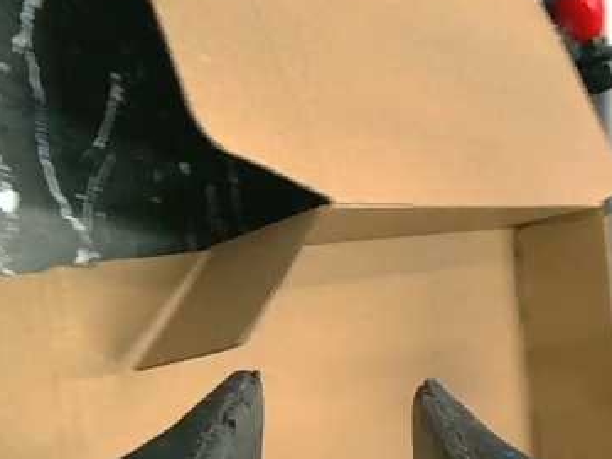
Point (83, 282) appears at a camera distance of 23.6 centimetres.
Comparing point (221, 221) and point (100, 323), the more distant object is point (221, 221).
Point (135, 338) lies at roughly 24.7 centimetres from the camera.
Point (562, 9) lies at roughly 53.6 centimetres from the camera.
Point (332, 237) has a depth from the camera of 30.4 centimetres.
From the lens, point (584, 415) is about 43.2 centimetres away.
